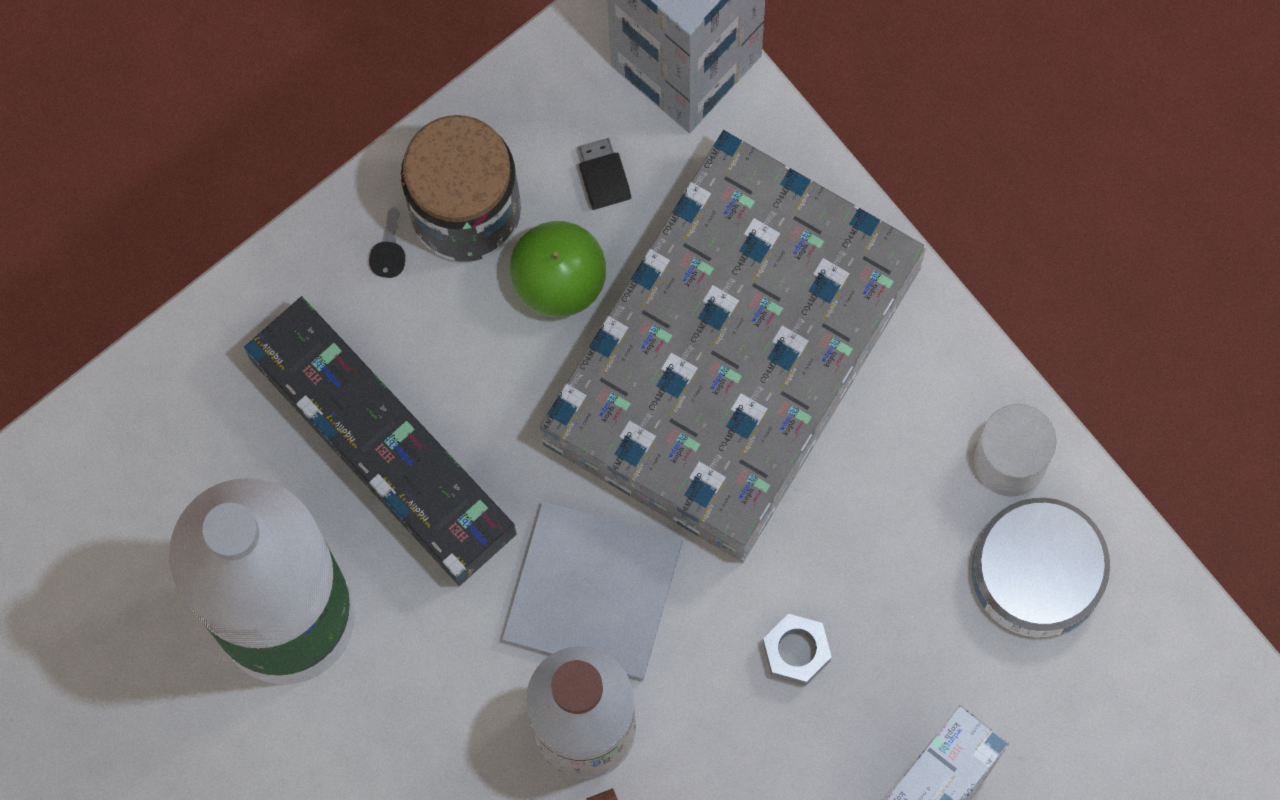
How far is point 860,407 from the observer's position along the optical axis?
8.190 ft

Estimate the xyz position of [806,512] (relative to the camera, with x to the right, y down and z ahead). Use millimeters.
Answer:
(106, 72, 2482)

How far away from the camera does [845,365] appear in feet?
8.00

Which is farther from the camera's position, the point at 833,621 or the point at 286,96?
the point at 286,96

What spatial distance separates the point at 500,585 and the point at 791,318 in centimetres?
25.2

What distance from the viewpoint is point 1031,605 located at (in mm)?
2433

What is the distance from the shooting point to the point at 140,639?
2.47m

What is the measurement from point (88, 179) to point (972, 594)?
3.948ft

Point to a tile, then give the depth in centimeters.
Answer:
[592,587], 246.4 centimeters

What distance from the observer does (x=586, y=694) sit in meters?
2.26

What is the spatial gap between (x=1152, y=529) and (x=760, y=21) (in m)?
0.41

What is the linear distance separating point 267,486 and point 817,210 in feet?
1.40

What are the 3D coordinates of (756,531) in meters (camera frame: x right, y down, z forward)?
(0.073, 0.082, 2.437)

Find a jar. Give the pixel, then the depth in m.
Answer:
(461,188), 2.417 m

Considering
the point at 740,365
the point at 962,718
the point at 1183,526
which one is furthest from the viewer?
the point at 1183,526

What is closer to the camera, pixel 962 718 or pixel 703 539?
pixel 962 718

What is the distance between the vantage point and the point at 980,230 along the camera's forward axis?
338.2cm

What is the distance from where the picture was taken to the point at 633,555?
246.8 cm

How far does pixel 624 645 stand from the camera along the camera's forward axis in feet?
8.06
